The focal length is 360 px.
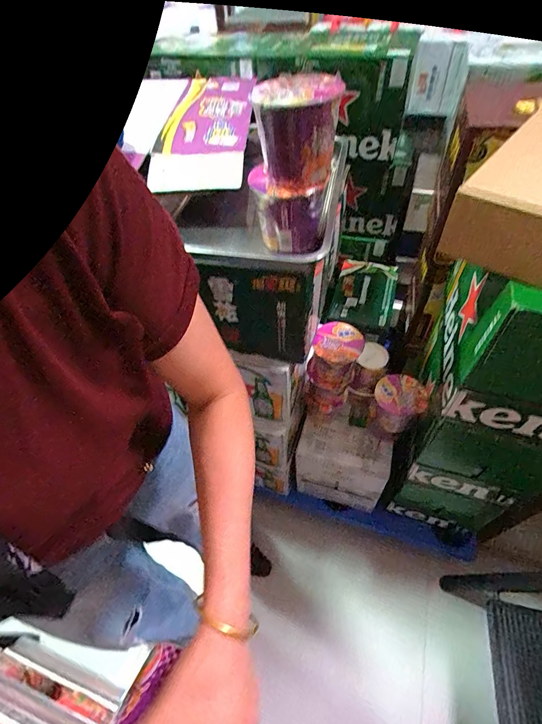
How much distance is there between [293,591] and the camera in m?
1.08

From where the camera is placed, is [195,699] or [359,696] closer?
[195,699]

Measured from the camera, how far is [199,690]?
26.4 centimetres

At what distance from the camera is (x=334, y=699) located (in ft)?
2.94

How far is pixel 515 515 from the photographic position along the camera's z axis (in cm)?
85.3

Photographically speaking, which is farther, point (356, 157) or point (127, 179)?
point (356, 157)

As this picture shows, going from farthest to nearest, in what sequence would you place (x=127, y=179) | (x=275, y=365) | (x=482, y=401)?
(x=275, y=365), (x=482, y=401), (x=127, y=179)

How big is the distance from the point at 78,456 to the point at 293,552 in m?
1.08

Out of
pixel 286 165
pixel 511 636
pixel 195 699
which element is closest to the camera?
pixel 195 699

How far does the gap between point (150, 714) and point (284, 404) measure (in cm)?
51.1

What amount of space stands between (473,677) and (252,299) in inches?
46.85

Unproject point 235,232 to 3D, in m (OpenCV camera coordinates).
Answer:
(-0.059, -0.214, 0.588)

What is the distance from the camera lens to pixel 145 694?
0.946ft

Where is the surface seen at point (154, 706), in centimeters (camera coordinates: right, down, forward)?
(-8.5, 25.2, 26.0)

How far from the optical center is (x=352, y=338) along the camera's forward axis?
766 mm

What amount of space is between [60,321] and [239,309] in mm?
408

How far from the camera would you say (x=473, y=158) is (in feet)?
2.36

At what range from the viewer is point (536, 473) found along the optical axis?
0.66 metres

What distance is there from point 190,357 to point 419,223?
978 millimetres

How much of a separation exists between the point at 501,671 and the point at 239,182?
48.79 inches

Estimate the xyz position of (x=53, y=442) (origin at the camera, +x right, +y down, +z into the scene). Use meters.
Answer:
(-0.132, 0.049, 0.217)

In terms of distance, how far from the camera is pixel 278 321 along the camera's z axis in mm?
594

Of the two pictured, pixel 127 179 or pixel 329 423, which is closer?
pixel 127 179
